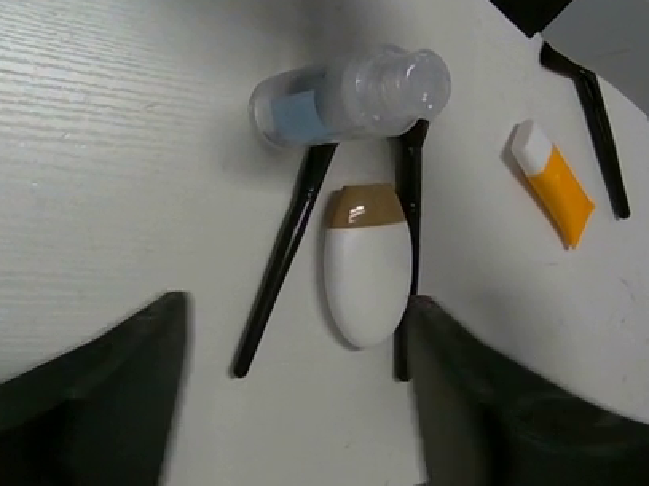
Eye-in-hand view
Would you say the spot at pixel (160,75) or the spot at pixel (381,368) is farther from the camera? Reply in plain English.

the spot at pixel (381,368)

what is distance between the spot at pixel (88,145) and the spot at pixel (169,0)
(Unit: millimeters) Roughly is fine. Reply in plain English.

That's roughly 85 millimetres.

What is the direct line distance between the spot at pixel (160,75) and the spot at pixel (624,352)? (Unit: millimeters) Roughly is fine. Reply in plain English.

Looks like 492 millimetres.

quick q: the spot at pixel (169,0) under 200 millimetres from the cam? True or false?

false

